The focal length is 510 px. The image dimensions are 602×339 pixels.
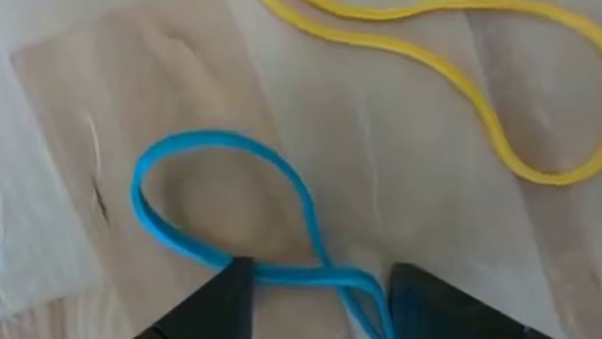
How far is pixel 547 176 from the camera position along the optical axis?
10.0cm

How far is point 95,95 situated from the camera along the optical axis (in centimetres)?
8.9

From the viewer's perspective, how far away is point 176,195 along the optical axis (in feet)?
0.31

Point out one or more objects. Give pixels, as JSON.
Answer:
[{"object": "yellow band", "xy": [509, 78]}, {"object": "twisted blue band", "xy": [208, 140]}]

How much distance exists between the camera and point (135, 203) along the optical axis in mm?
91

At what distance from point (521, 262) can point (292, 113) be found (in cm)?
5.4

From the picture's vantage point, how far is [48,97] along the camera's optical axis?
0.09 metres

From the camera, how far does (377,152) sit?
97mm

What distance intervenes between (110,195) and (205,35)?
3.3 cm

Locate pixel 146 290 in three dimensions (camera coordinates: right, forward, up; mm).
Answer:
(-29, 95, -23)

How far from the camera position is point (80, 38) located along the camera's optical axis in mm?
88

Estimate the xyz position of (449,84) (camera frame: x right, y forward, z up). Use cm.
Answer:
(2.7, 9.6, 1.5)

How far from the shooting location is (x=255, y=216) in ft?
0.31

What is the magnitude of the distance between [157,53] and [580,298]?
96mm

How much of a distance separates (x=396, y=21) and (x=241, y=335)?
2.41 inches
